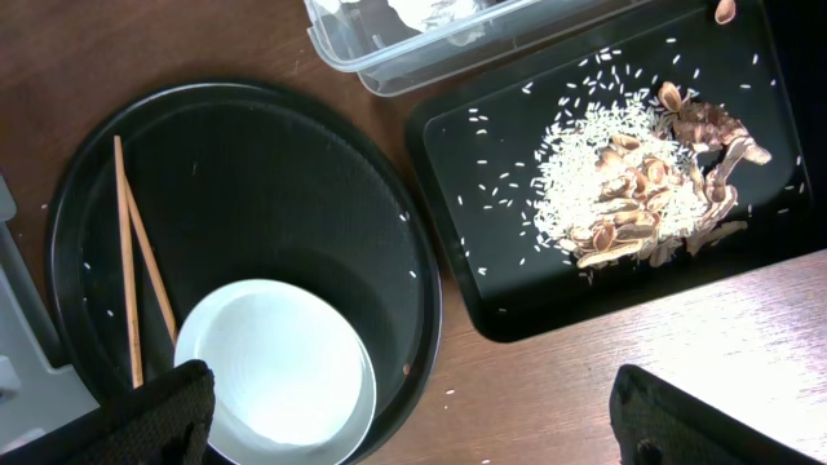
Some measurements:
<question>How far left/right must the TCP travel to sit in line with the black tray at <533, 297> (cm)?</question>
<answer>Right by 9.8 centimetres.</answer>
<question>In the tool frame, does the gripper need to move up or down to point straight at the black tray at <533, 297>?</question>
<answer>Down.</answer>
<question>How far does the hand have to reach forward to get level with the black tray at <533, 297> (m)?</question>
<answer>Around 0.214 metres.</answer>
